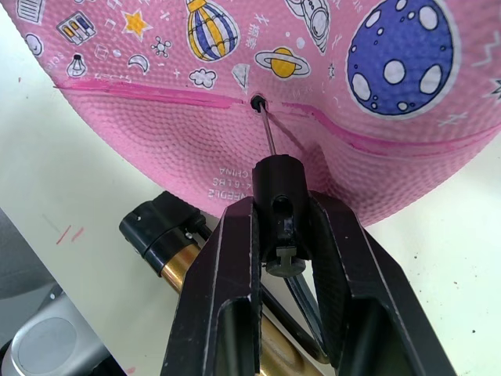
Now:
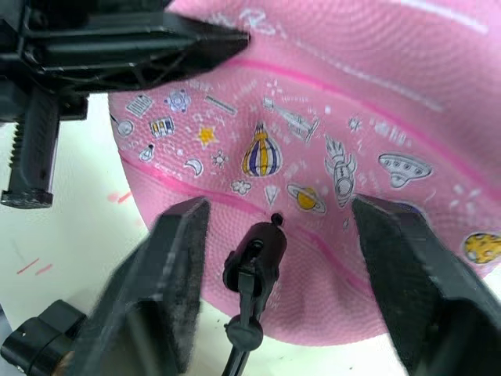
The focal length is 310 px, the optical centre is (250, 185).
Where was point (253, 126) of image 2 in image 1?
out of view
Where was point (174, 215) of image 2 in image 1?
on the gripper
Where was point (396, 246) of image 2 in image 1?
on the gripper
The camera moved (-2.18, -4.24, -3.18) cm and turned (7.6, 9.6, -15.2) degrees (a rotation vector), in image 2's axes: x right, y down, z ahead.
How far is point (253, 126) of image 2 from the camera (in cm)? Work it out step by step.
Match in image 1: out of view, so can't triangulate
Estimated depth ~ 13.8 cm
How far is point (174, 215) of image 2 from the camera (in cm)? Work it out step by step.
Match in image 1: it moves with the camera, so can't triangulate
Estimated depth ~ 8.1 cm
